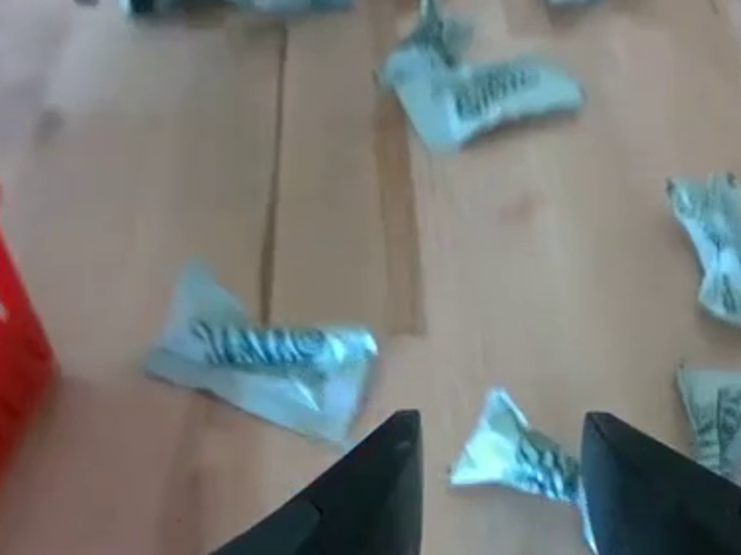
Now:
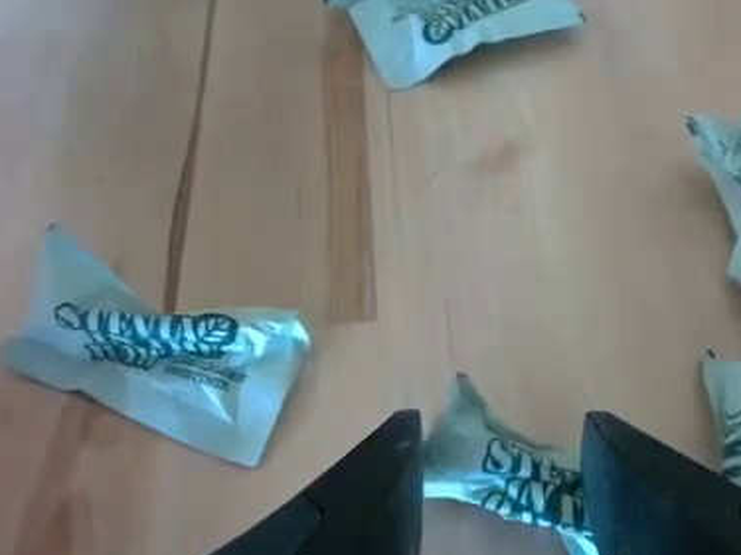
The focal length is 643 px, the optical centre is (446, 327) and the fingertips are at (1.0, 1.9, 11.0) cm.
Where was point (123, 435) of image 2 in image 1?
[238, 422]
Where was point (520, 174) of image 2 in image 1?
[536, 222]
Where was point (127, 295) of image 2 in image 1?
[240, 312]
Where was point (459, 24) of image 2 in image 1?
[485, 104]
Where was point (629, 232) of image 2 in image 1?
[621, 268]
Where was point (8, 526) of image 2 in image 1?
[154, 491]
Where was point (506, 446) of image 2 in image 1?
[532, 440]
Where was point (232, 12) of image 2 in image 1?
[298, 90]
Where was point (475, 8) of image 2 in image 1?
[497, 91]
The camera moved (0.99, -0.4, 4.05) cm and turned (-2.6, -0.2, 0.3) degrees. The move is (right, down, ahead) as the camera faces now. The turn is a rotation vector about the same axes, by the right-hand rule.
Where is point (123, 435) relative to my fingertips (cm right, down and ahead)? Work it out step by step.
Match in image 1: (238, 422)
Lens distortion: small
Without the rotation = (238, 422) rotated by (2.6, 0.2, -0.3) degrees = (242, 393)
Parallax in x = 242 - 123 = 119 px
Pixels from centre = 242 - 446 = -204 px
Depth = (focal length * move right - pixels from centre * move ahead) / parallax = (643 * 0.99 - (-204) * 4.05) / 119 = (636.57 - (-826.2)) / 119 = 1462.77 / 119 = 12.3 cm
Right of the camera = (x - centre x) * depth / focal length = (123 - 446) * 12.3 / 643 = -6.2 cm
Down from the camera = (y - centre y) * depth / focal length = (435 - 327) * 12.3 / 643 = 2.1 cm
From the fingertips = (right, down, depth) - fingertips = (-6.2, 2.1, 12.3) - (1.0, 1.9, 11.0) = (-7.2, 0.2, 1.3) cm
If I closed now, would that point be between the fingertips? no
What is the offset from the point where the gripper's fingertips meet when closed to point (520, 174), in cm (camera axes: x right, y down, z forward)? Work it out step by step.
Match in image 1: (536, 222)
Lens distortion: small
Without the rotation = (536, 222) rotated by (2.6, 0.2, -0.3) degrees = (538, 191)
Parallax in x = 538 - 520 = 18 px
Pixels from centre = 538 - 446 = 92 px
Depth = (focal length * move right - pixels from centre * move ahead) / parallax = (643 * 0.99 - 92 * 4.05) / 18 = (636.57 - 372.6) / 18 = 263.97 / 18 = 14.7 cm
Right of the camera = (x - centre x) * depth / focal length = (520 - 446) * 14.7 / 643 = 1.7 cm
Down from the camera = (y - centre y) * depth / focal length = (174 - 327) * 14.7 / 643 = -3.5 cm
From the fingertips = (right, down, depth) - fingertips = (1.7, -3.5, 14.7) - (1.0, 1.9, 11.0) = (0.7, -5.4, 3.7) cm
If I closed now, would that point be between the fingertips? no
